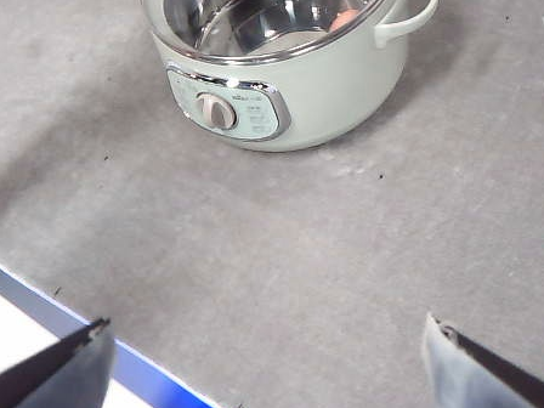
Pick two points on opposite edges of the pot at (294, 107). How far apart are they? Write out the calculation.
Physical size ≈ 22.9 cm
Edges: (156, 44), (408, 44)
Size in the image = 408 − 156 = 252 px
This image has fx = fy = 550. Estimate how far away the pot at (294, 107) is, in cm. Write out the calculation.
Depth = focal length × physical size ÷ size in the image = 550 × 22.9 ÷ 252 = 50.0 cm
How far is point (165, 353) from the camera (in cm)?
47.2
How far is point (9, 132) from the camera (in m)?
0.65
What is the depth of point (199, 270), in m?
0.51
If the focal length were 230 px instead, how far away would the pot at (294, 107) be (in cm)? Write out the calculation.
Depth = focal length × physical size ÷ size in the image = 230 × 22.9 ÷ 252 = 20.9 cm
